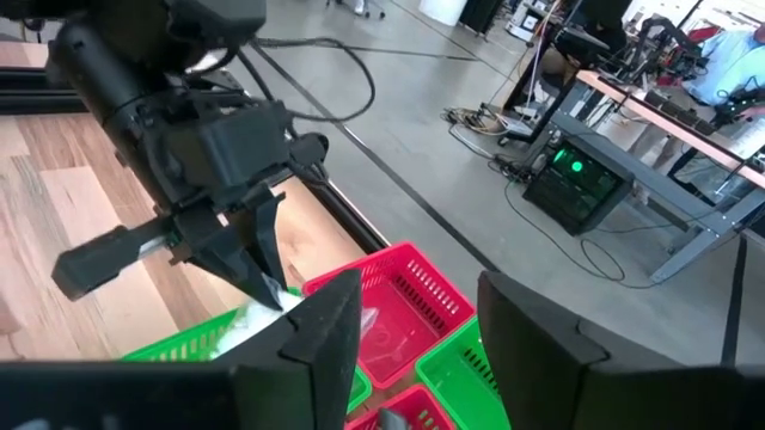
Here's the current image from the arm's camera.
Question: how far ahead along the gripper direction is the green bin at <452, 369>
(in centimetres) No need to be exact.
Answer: about 23 centimeters

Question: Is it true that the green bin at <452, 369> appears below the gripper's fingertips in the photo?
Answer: yes

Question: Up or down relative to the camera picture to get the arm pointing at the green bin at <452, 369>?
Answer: down

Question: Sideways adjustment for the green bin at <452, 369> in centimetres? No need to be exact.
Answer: right: 6 centimeters

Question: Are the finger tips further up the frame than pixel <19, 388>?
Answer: yes

